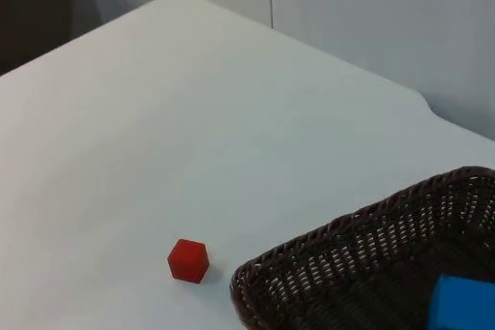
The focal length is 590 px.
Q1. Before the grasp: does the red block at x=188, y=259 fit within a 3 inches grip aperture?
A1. Yes.

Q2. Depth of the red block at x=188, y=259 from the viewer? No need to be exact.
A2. 22 inches.

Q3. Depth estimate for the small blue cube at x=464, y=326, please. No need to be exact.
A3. 18 inches.

